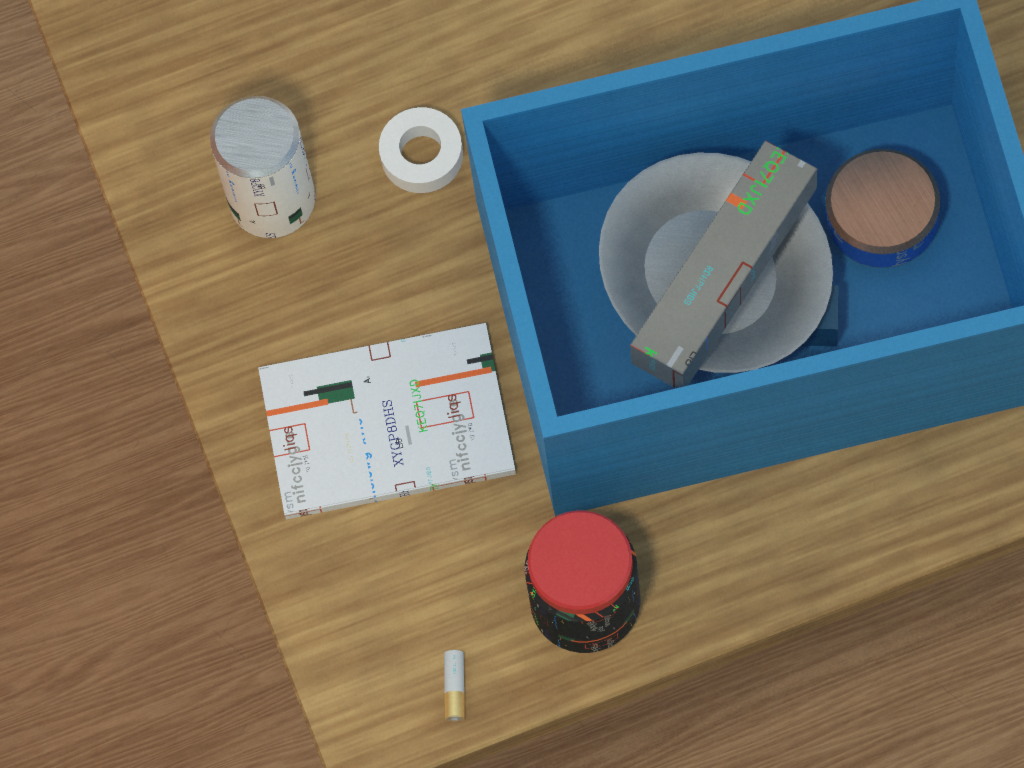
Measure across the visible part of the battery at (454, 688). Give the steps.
Real span ≈ 5.3 cm
Endpoints: (453, 650), (455, 721)
Span in pixels = sqrt((455 - 453)^2 + (721 - 650)^2) = 71 px
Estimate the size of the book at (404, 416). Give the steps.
Real span ≈ 17.2 cm
Endpoints: (272, 443), (500, 398)
Span in pixels = sqrt((500 - 272)^2 + (443 - 398)^2) = 232 px
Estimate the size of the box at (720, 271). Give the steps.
Real span ≈ 19.3 cm
Endpoints: (653, 374), (796, 157)
Span in pixels = sqrt((796 - 653)^2 + (374 - 157)^2) = 260 px
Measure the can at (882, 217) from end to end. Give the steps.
Real span ≈ 8.9 cm
Endpoints: (882, 149), (882, 267)
Span in pixels = 267 - 149 = 118 px
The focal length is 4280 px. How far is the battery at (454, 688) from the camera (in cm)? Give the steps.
Depth = focal length * real span / span in pixels = 4280 * 5.3 / 71 = 319.5 cm
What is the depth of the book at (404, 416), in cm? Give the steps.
Depth = focal length * real span / span in pixels = 4280 * 17.2 / 232 = 317.3 cm
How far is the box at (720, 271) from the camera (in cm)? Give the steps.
Depth = focal length * real span / span in pixels = 4280 * 19.3 / 260 = 317.7 cm
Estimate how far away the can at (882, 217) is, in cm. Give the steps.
Depth = focal length * real span / span in pixels = 4280 * 8.9 / 118 = 322.8 cm
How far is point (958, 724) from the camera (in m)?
3.74
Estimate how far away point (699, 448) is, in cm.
307.6
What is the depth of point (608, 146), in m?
3.16
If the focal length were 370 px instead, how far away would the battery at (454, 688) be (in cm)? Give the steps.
Depth = focal length * real span / span in pixels = 370 * 5.3 / 71 = 27.6 cm
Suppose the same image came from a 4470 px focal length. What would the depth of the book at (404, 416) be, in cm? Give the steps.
Depth = focal length * real span / span in pixels = 4470 * 17.2 / 232 = 331.4 cm
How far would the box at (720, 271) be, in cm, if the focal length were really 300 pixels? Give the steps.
Depth = focal length * real span / span in pixels = 300 * 19.3 / 260 = 22.3 cm
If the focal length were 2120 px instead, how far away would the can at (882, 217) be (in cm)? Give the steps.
Depth = focal length * real span / span in pixels = 2120 * 8.9 / 118 = 159.9 cm
